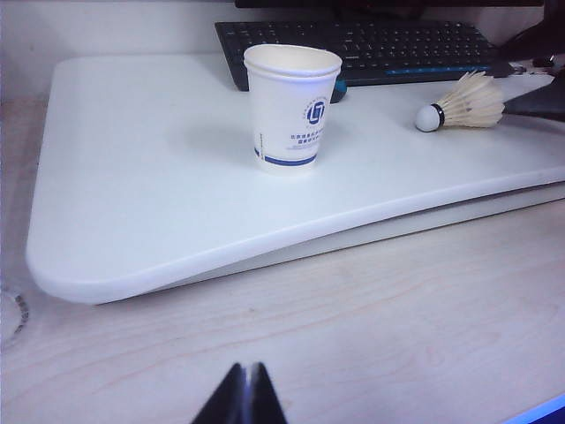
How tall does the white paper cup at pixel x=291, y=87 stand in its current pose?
8.8 cm

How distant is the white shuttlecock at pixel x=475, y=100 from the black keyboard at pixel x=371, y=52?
18.0 cm

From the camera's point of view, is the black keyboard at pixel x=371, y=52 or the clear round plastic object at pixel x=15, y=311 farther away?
the black keyboard

